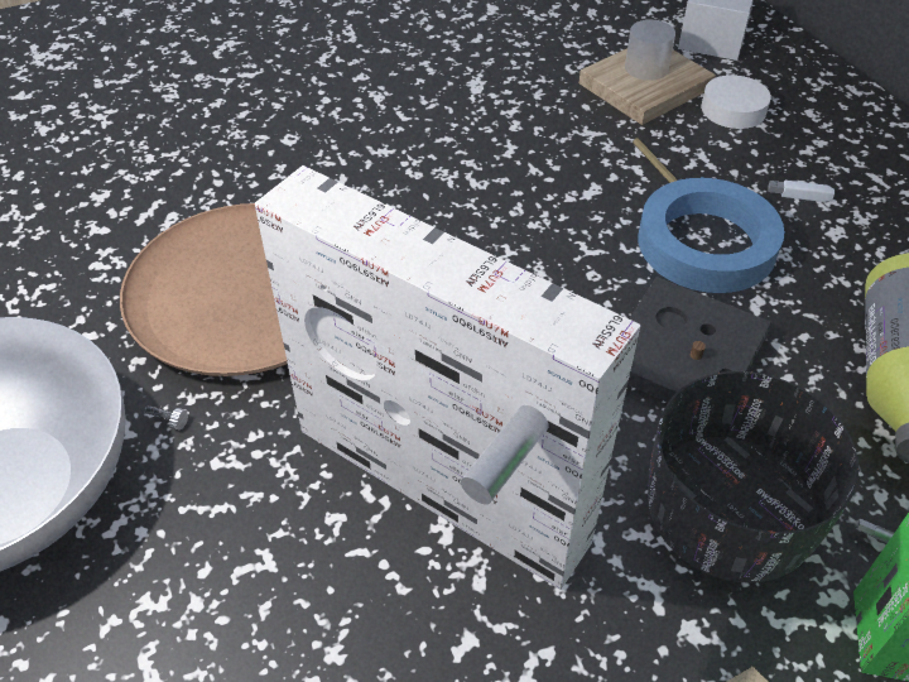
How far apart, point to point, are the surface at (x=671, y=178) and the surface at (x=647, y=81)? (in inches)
5.3
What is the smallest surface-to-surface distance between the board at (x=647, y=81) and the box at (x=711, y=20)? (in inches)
1.0
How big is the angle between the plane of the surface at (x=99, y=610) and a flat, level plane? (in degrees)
0
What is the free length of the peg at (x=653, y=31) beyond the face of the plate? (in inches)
1.6
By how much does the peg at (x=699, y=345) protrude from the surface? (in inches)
0.4
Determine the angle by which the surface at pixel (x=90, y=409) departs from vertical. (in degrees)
51
